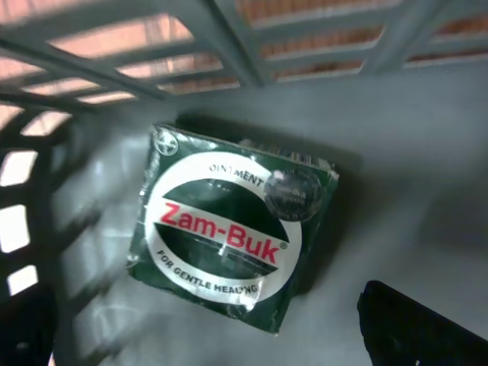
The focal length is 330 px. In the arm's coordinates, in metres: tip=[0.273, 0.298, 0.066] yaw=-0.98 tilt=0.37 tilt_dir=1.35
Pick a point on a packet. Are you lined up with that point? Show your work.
Packet: at (237, 196)
Going straight down, the gripper lands at: (220, 264)
Gap right in the image ≈ 0.005 m
Gap up in the image ≈ 0.026 m
Image right, in the arm's axes = (cos(yaw), sin(yaw)) = (cos(-0.98), sin(-0.98)) = (0.557, -0.830)
Image up, in the arm's axes = (-sin(yaw), cos(yaw)) = (0.830, 0.557)
Move = gap right × image right + gap up × image up = 0.005 × (0.557, -0.830) + 0.026 × (0.830, 0.557) = (0.024, 0.010) m
Goal = tip + move = (0.273, 0.298) + (0.024, 0.010) = (0.297, 0.308) m
Length of the move = √(0.024² + 0.010²) = 0.026 m
Lined up (within 0.02 m)? 0.026 ≥ 0.02, so no
